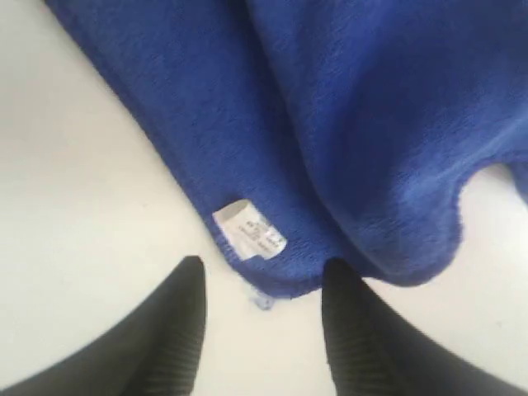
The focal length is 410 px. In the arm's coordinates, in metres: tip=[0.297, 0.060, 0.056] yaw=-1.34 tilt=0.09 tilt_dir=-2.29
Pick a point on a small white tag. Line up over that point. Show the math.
Small white tag: pixel (249, 233)
Where the gripper would land: (254, 215)
Offset right in the picture ≈ -0.002 m
Offset up in the picture ≈ -0.008 m
Picture right, in the arm's axes = (cos(yaw), sin(yaw)) = (cos(-1.34), sin(-1.34)) = (0.229, -0.973)
Picture up, in the arm's axes = (-sin(yaw), cos(yaw)) = (0.973, 0.229)
Move = offset right × picture right + offset up × picture up = -0.002 × (0.229, -0.973) + (-0.008) × (0.973, 0.229) = (-0.008, 0.000) m
Goal = tip + move = (0.297, 0.060) + (-0.008, 0.000) = (0.289, 0.060) m
Distance to move = √((-0.008)² + 0.000²) = 0.008 m
Lined up before the move (within 0.02 m)? 0.008 < 0.02, so yes
